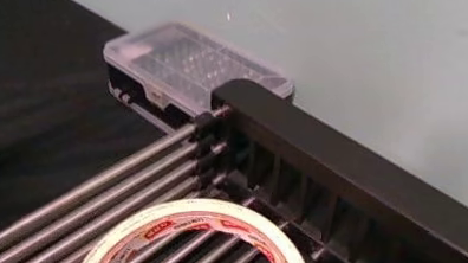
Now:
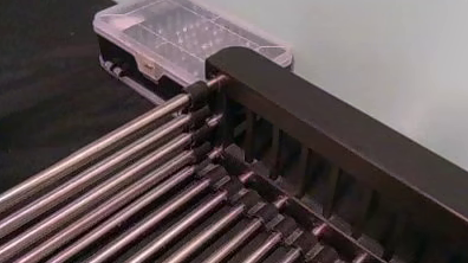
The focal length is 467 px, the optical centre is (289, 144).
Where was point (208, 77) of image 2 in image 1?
[213, 107]
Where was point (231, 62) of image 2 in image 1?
[235, 95]
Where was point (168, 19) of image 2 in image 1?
[175, 48]
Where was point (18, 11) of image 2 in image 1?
[30, 38]
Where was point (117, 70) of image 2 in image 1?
[125, 97]
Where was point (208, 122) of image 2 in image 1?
[213, 150]
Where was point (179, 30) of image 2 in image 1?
[185, 59]
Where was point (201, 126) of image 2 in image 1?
[206, 153]
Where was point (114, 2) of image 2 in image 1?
[122, 31]
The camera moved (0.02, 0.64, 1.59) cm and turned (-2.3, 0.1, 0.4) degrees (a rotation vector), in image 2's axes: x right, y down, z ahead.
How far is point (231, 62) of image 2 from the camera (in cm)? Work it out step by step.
Match in image 1: (235, 95)
Lens distortion: small
Without the rotation = (235, 95) rotated by (2.3, -0.1, -0.4) degrees = (233, 76)
Parallax in y = 76 − 62 = 14 px
Pixels from centre = 76 − 144 = -68 px
Depth = (focal length × move down − pixels from centre × move ahead) ÷ parallax = (467 × 0.64 − (-68) × 1.59) ÷ 14 = (298.88 − (-108.12)) ÷ 14 = 407 ÷ 14 = 29.1 cm
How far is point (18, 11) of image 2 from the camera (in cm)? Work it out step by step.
Match in image 1: (30, 38)
Lens distortion: small
Without the rotation = (30, 38) rotated by (2.3, -0.1, -0.4) degrees = (26, 20)
Parallax in y = 20 − 11 = 9 px, too small to triangulate
Depth by eye ≈ 49.9 cm
